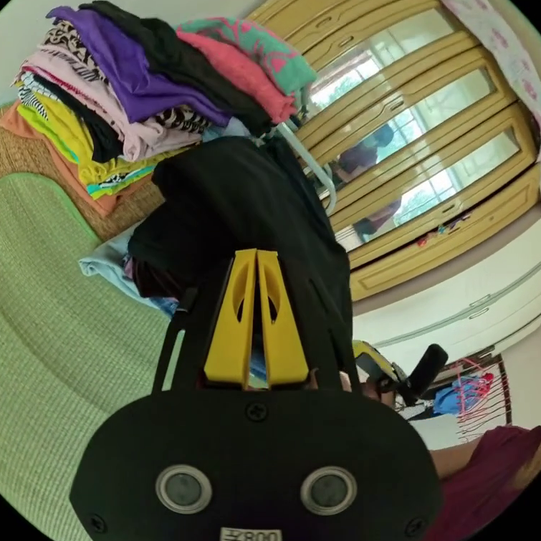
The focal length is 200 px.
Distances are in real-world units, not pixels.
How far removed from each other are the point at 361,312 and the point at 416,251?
110.7 centimetres

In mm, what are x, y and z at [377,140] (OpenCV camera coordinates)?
(910, -1060, 1338)

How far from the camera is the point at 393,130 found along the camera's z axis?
4.048 ft

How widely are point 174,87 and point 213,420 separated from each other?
0.49 meters

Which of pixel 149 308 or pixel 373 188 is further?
pixel 373 188

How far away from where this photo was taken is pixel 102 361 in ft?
1.07

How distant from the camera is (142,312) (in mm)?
450

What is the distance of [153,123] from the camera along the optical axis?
0.992ft

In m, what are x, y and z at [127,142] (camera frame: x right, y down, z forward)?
(-0.304, -0.271, 0.307)

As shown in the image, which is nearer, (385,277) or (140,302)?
(140,302)

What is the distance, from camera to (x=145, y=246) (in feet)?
0.90

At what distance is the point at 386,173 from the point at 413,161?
0.927ft

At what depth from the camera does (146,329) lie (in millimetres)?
440

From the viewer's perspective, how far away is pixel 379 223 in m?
1.81

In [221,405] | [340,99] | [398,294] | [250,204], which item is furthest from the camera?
[398,294]

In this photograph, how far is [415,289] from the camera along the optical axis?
2118mm

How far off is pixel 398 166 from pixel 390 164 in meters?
0.08

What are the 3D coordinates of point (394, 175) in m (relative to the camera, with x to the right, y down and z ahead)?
(1.112, -0.817, 1.479)

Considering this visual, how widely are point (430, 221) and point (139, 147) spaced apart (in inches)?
84.63

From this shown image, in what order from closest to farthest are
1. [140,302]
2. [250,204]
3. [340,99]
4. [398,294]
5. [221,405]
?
[221,405], [250,204], [140,302], [340,99], [398,294]

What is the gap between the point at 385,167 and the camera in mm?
1452

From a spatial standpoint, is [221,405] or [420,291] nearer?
[221,405]

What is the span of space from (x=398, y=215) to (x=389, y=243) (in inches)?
11.65
